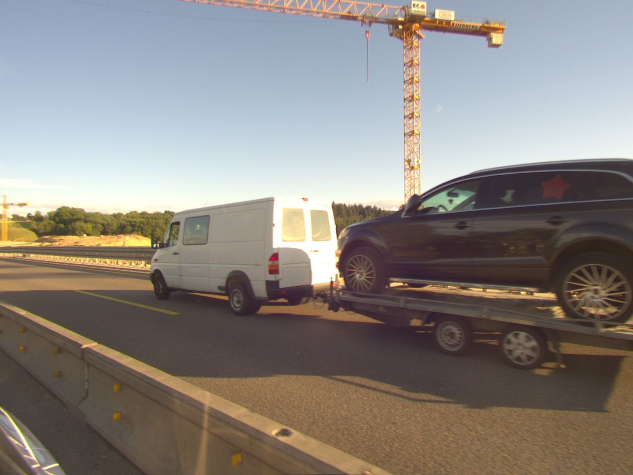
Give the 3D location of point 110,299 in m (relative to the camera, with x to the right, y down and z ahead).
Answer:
(-5.34, 1.57, 10.46)

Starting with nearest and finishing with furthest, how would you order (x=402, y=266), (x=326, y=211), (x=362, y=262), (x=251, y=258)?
1. (x=402, y=266)
2. (x=326, y=211)
3. (x=362, y=262)
4. (x=251, y=258)

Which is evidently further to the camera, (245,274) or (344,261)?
(245,274)

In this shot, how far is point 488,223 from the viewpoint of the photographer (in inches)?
181

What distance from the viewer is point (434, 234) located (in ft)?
16.7

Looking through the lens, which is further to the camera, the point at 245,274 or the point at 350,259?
the point at 245,274

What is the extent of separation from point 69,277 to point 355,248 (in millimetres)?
15864

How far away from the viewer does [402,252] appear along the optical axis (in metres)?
5.65

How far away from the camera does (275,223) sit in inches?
284

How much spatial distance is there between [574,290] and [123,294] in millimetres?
11317

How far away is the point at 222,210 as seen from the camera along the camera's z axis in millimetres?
8471

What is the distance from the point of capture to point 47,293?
40.1 ft

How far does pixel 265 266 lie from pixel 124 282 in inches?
401

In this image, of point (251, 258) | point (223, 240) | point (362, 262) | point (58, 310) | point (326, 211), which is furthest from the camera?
point (58, 310)

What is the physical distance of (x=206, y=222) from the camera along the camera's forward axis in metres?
9.26

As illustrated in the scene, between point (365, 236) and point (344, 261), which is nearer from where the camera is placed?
point (344, 261)

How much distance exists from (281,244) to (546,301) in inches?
165

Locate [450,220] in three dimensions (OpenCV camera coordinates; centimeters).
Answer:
(172, -21, 501)

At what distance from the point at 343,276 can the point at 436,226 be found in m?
2.04

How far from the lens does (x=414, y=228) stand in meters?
5.66

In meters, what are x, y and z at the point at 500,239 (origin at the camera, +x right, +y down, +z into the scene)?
(2.10, 0.02, 4.44)

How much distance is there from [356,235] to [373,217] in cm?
98

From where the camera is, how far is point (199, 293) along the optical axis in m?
9.12
